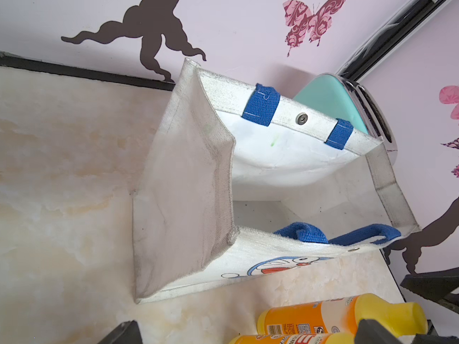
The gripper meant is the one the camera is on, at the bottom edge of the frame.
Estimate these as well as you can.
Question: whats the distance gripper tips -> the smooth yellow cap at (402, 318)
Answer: roughly 22.1 cm

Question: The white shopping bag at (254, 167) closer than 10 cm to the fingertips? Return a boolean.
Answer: False

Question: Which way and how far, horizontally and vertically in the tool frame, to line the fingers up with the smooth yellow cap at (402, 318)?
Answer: Right by 15.8 cm, down by 11.8 cm

